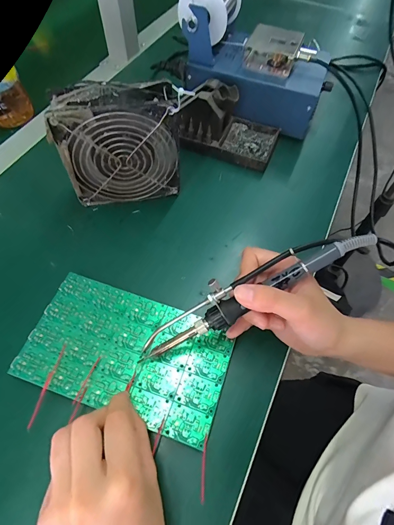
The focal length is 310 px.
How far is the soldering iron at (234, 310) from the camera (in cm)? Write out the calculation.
Opposite edges: (138, 361), (356, 236)
True span across the line of sight ≈ 20.0 cm
Span in the image = √((356 − 138)² + (361 − 236)²) = 251 px
Distance from the camera = focal length × true span ÷ span in the image = 310 × 20.0 ÷ 251 = 24.7 cm
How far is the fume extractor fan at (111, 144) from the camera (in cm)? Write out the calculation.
Opposite edges: (46, 136), (178, 137)
True span across the line of sight ≈ 14.2 cm
Span in the image = √((178 − 46)² + (137 − 136)²) = 132 px
Distance from the camera = focal length × true span ÷ span in the image = 310 × 14.2 ÷ 132 = 33.3 cm
